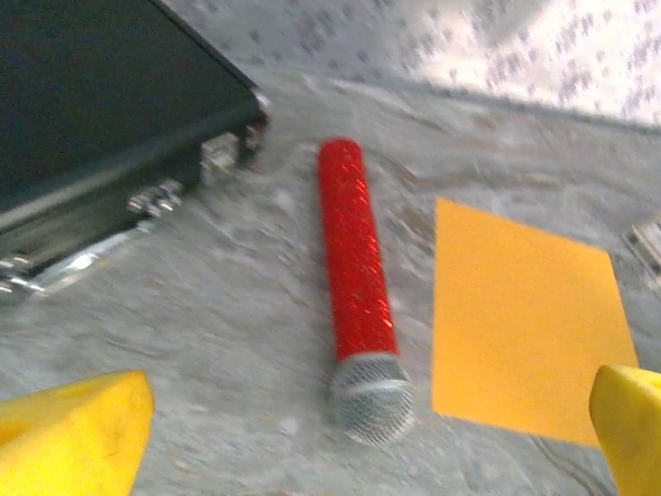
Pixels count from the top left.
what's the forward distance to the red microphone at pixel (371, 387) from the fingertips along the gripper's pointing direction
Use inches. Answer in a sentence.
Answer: The fingertips would draw even with the red microphone at pixel (371, 387) after a forward move of 4.5in.
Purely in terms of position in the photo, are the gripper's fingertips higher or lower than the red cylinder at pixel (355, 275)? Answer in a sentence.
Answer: The gripper's fingertips are lower in the photo.
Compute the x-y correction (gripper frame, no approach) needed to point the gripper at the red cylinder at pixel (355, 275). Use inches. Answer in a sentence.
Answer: In the gripper frame, pointing the fingers straight at the red cylinder at pixel (355, 275) calls for a shift of 0.3in left and 3.3in down.
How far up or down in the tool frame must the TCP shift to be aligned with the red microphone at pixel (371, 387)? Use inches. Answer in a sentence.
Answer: The TCP, moving up or down in the gripper's frame to center on the red microphone at pixel (371, 387), needs to go 4.5in down.
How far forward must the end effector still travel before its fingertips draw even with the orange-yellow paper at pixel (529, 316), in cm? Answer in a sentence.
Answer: To be level with the orange-yellow paper at pixel (529, 316), the gripper must still advance 23.6cm.
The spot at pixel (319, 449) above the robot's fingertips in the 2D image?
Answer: No.
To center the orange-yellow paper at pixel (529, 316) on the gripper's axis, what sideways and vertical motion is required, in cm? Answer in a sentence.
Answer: The sideways and vertical offset from the gripper's axis to the orange-yellow paper at pixel (529, 316) is 13.8cm right and 15.6cm down.
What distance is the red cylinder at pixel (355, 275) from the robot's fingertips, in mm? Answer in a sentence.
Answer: From the fingertips, the distance to the red cylinder at pixel (355, 275) comes to 201mm.
